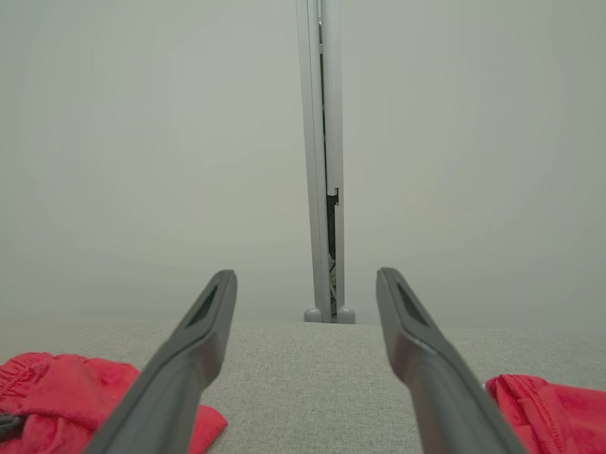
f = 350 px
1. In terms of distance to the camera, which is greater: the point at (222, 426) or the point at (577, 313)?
the point at (577, 313)
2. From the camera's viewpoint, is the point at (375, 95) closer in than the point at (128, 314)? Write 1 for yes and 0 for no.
1
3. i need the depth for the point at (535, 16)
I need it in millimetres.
560 millimetres
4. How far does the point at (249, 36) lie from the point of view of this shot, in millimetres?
631 millimetres
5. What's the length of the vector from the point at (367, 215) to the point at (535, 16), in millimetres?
417 millimetres
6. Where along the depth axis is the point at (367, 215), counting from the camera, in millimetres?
691 millimetres
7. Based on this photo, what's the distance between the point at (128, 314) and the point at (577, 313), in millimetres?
976 millimetres
